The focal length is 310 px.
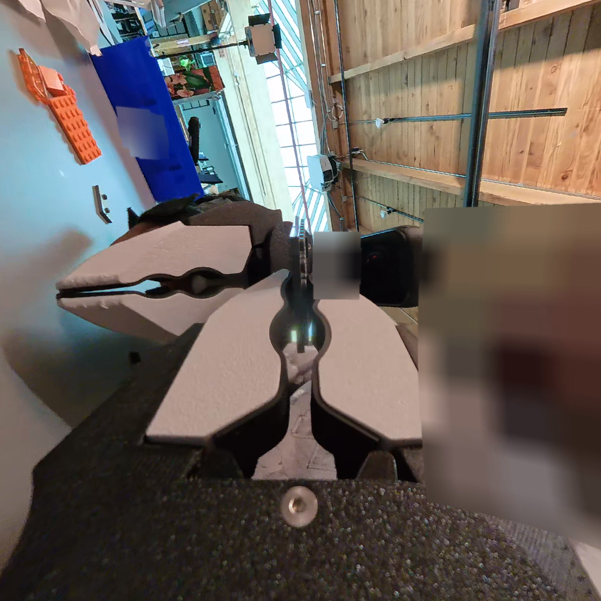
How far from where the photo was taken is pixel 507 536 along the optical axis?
0.160 ft

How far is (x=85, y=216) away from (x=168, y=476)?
243 mm

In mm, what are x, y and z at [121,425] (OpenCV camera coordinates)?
(-38, 26, 65)

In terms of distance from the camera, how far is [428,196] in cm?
385.9

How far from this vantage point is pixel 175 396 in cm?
7.2

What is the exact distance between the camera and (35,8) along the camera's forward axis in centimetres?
26.2

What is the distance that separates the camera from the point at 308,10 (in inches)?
167.65

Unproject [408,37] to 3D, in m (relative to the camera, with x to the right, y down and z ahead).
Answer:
(1.190, -2.899, 3.320)

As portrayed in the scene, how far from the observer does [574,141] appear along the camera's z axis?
222.8 cm

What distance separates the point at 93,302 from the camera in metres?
0.120

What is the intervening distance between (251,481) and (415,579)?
0.089 feet

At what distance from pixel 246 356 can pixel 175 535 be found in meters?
0.042

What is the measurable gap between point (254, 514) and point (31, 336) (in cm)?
13.9

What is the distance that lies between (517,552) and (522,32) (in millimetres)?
3465

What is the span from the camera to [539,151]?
248.2 cm

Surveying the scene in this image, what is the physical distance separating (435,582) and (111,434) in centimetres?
6.2

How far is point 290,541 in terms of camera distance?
46mm

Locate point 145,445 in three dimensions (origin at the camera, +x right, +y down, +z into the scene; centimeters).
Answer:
(-3.1, 2.9, 6.2)
